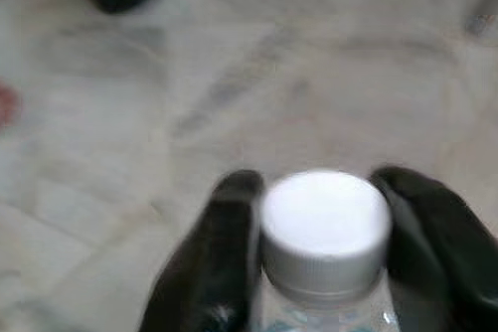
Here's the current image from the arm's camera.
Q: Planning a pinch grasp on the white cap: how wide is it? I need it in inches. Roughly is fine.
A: ~1 inch
